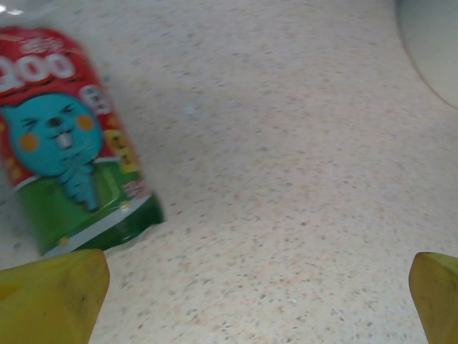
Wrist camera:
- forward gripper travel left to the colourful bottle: 5.8 cm
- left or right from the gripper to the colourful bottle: left
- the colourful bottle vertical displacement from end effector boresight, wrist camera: 0.8 cm up
